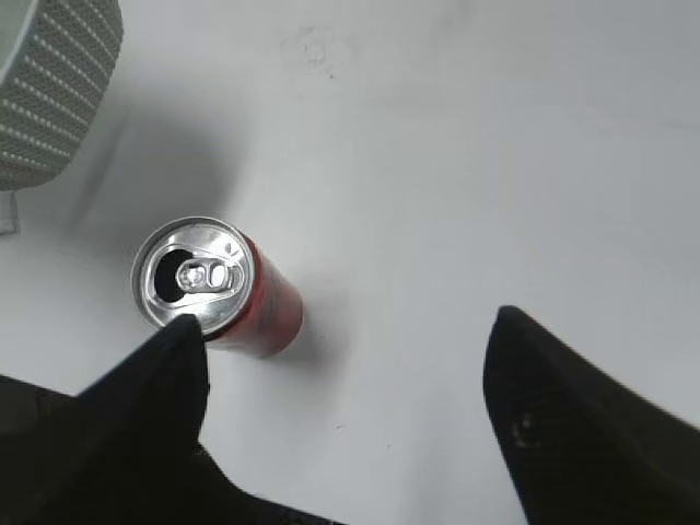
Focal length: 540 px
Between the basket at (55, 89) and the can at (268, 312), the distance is 14.6 centimetres.
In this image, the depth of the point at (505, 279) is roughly 36.1 centimetres.
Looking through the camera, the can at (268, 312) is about 26.3 centimetres away.
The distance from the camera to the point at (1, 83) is 22.4 centimetres.
